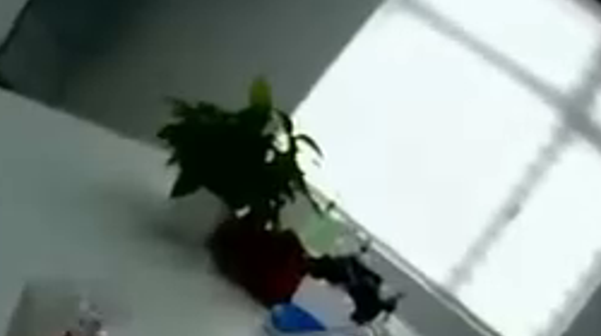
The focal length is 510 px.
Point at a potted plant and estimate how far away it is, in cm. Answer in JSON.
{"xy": [231, 154], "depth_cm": 105.4}
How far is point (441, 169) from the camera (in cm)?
235.4
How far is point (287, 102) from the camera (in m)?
2.502
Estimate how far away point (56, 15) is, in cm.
280.0
